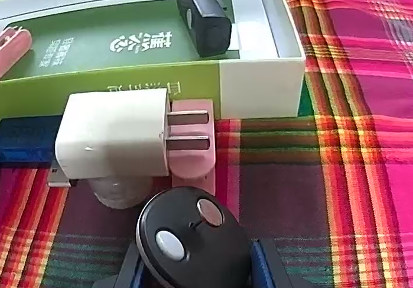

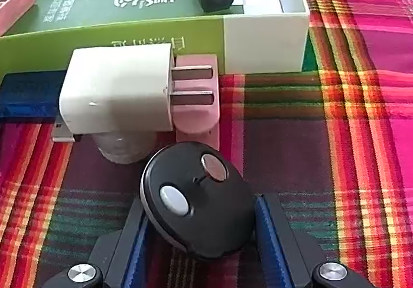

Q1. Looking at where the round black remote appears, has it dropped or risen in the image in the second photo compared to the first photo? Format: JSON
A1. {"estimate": "risen"}

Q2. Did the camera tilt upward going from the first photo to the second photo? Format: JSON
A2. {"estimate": "no"}

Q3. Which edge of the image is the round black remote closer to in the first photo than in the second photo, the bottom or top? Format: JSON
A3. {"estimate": "bottom"}

